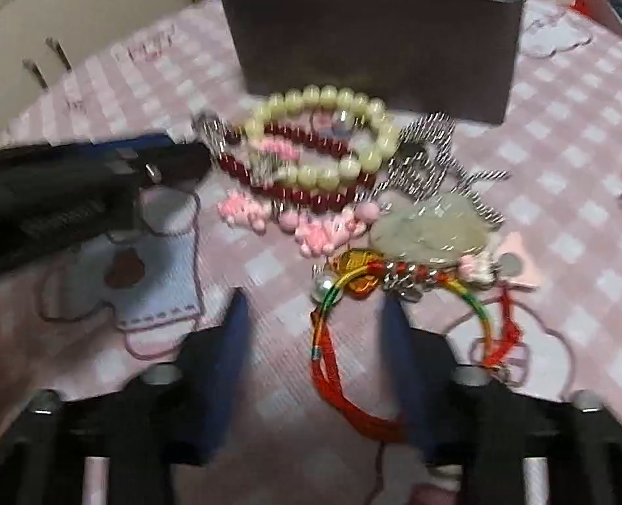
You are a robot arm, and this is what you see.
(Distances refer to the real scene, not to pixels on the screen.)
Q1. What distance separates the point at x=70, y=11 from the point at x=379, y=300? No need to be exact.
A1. Approx. 0.82 m.

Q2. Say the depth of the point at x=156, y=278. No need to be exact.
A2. Approx. 0.16 m.

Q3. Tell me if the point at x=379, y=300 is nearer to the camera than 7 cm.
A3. No.

